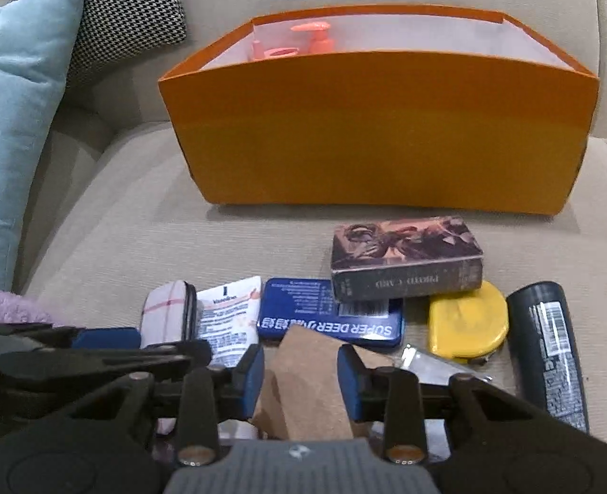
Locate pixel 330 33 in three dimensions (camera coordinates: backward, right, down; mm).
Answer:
(-349, 29, -236)

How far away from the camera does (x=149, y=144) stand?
407 millimetres

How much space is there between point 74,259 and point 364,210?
281 mm

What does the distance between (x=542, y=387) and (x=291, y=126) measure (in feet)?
0.693

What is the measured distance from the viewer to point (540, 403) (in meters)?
0.145

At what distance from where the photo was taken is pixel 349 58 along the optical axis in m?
0.178

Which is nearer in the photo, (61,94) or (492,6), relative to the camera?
(492,6)

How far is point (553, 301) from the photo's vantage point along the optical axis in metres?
0.169

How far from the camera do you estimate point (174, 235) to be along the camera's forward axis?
29.3 cm

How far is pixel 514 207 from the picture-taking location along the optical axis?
0.760 feet

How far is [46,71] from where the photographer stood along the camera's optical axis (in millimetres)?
304

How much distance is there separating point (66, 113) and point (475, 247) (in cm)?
58.7

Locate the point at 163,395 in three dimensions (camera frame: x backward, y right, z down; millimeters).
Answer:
(-82, -36, 37)

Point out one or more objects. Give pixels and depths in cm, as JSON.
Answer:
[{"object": "dark can", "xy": [550, 352], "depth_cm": 15.5}, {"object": "yellow disc", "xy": [470, 324], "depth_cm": 18.4}, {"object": "brown cardboard box", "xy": [308, 390], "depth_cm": 15.7}, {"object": "houndstooth cushion", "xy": [118, 5], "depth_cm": 32.8}, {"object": "photo-card box", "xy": [408, 257], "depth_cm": 18.9}, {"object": "blue tin", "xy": [332, 319], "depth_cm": 20.9}]

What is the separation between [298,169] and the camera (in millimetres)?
248

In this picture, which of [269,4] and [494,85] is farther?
[269,4]

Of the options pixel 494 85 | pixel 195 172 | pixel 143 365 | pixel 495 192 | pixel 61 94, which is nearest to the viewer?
pixel 143 365

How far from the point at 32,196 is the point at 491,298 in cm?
51.3
